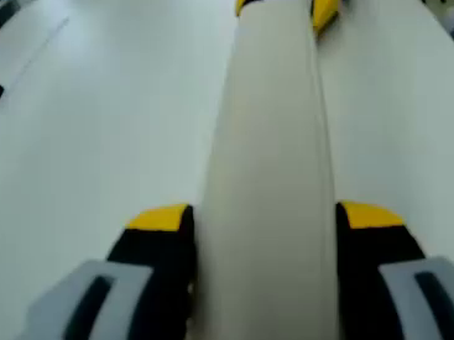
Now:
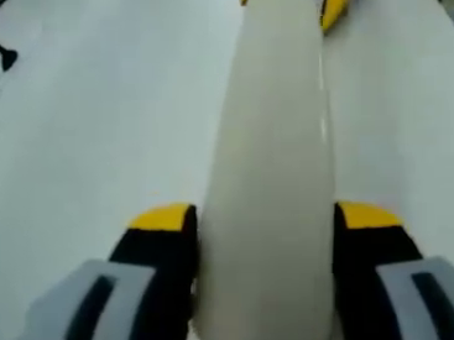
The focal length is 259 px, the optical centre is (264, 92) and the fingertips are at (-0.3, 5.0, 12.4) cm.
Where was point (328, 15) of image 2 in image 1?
[318, 14]
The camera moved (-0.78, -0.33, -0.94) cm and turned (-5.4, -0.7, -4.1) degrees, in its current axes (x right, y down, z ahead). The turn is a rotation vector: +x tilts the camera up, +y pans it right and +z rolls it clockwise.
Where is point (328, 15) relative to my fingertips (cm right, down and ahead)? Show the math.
Same point in image 1: (318, 14)
Lens distortion: too large to triangulate
Depth by eye ≈ 19.9 cm
Right of the camera ≈ 5.2 cm
Down from the camera ≈ -6.3 cm
Offset = (right, down, depth) - fingertips = (5.2, -6.3, 19.9) - (-0.3, 5.0, 12.4) = (5.5, -11.3, 7.5) cm
Between the fingers? no
